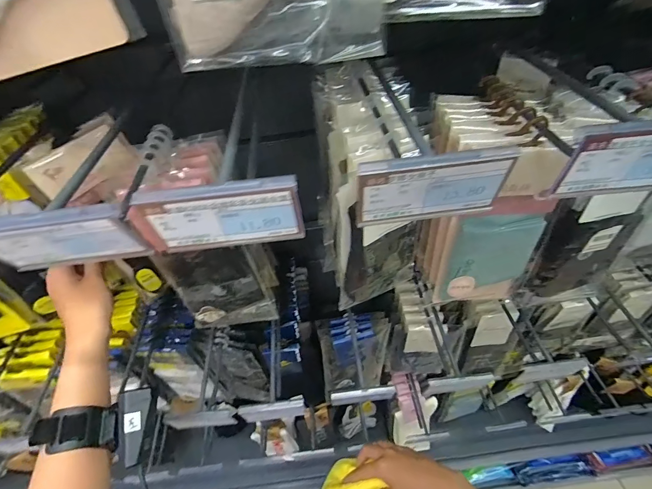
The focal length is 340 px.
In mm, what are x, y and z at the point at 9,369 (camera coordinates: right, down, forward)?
(-515, 203, 550)

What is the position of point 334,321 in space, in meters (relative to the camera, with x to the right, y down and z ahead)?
(0.015, 0.125, 0.550)

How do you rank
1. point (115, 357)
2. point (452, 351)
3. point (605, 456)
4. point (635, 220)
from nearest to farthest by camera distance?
point (635, 220) < point (115, 357) < point (452, 351) < point (605, 456)

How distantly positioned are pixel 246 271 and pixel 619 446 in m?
1.354

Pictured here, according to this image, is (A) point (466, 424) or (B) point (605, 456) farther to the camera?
(B) point (605, 456)

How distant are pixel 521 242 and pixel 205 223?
32.1cm

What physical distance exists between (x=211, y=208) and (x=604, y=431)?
130.8 cm

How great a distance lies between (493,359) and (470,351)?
5.4cm

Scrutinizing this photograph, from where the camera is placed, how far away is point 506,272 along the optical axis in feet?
1.269

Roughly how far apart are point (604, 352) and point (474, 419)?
0.348 m

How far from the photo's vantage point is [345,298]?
0.396 meters

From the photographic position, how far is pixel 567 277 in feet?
1.251

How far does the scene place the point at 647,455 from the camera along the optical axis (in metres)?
1.112

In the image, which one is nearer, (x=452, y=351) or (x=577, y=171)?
(x=577, y=171)

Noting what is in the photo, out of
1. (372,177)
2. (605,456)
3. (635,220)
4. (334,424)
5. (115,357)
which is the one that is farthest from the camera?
(605,456)

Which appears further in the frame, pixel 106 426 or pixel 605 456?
pixel 605 456

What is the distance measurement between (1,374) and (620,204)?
0.864 m

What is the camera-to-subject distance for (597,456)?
110.0 centimetres

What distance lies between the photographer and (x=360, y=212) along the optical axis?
0.620 ft

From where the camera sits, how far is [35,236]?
17.3cm

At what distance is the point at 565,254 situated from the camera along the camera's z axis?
0.355 metres

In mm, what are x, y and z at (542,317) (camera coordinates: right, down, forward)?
(381, 129, 595)

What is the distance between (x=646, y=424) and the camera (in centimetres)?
97.9
